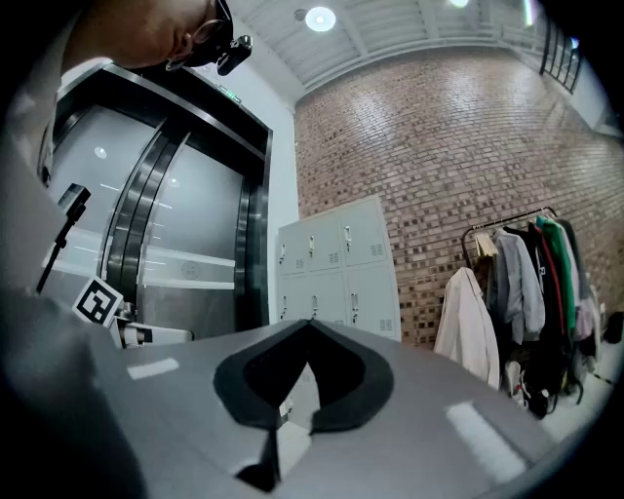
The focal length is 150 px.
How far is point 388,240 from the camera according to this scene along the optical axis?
78.2cm

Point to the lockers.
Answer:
[335,263]
